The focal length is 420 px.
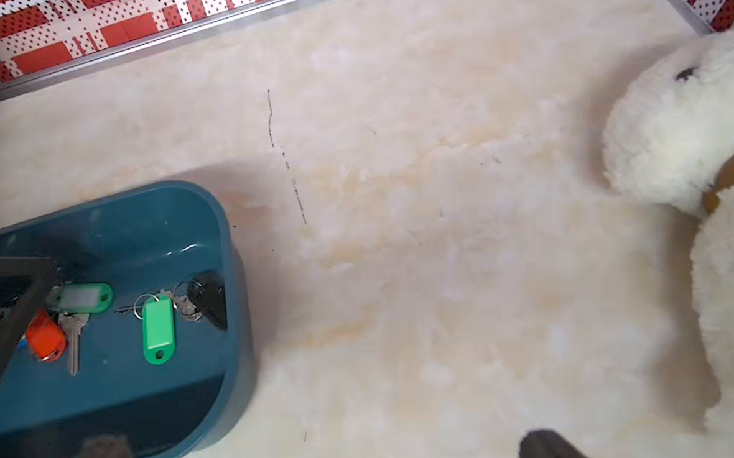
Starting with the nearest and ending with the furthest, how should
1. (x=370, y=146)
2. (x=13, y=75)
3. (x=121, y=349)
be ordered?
(x=121, y=349) → (x=370, y=146) → (x=13, y=75)

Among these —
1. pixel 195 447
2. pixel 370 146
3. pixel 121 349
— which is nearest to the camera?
pixel 195 447

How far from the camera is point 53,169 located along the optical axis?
1.237 ft

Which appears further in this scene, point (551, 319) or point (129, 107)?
point (129, 107)

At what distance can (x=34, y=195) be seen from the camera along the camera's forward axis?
1.197 ft

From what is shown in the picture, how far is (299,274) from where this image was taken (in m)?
0.308

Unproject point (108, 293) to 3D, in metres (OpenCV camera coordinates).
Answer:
(-0.205, 0.047, 0.308)

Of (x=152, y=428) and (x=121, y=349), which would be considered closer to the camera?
(x=152, y=428)

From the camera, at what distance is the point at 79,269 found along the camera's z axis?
0.313 meters

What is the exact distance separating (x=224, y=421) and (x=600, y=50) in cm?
39.7

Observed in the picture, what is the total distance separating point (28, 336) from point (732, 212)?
455 millimetres

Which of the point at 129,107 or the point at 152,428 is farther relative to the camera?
the point at 129,107

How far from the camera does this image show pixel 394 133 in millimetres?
361

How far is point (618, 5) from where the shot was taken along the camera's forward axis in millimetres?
403

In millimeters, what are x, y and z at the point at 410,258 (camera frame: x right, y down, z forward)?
(30, 20, 309)

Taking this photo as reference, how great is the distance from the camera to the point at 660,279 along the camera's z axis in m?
0.290

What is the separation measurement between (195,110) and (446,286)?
0.933ft

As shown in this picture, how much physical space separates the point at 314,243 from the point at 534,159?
17.9cm

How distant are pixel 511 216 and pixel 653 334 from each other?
0.348 feet

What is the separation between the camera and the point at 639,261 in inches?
11.67

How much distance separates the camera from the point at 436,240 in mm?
313

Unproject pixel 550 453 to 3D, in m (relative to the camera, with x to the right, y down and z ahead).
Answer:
(0.037, 0.043, 0.091)

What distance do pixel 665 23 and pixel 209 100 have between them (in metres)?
0.411
